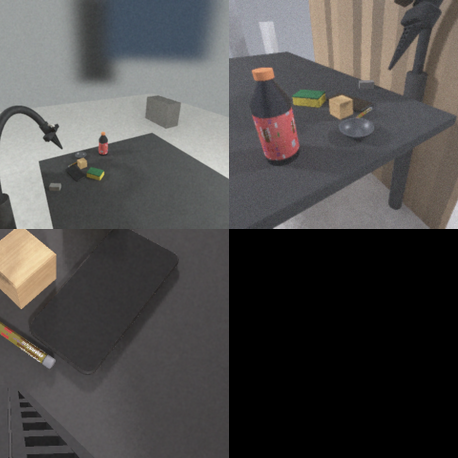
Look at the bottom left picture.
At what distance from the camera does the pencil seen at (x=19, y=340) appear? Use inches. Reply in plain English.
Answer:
Close to 10.0 in.
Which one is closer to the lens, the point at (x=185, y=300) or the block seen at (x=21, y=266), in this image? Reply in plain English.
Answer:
The nearer one is the block seen at (x=21, y=266).
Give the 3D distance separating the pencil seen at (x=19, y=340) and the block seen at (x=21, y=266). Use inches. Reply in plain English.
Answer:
Around 2.6 in, point to point.
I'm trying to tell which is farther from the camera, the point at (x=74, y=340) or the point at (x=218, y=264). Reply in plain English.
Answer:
I'd go with the point at (x=218, y=264).
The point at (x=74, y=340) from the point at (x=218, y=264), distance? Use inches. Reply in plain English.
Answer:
I'd say 6.1 in.
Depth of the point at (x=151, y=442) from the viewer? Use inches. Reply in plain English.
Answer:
It's 10.3 in away.
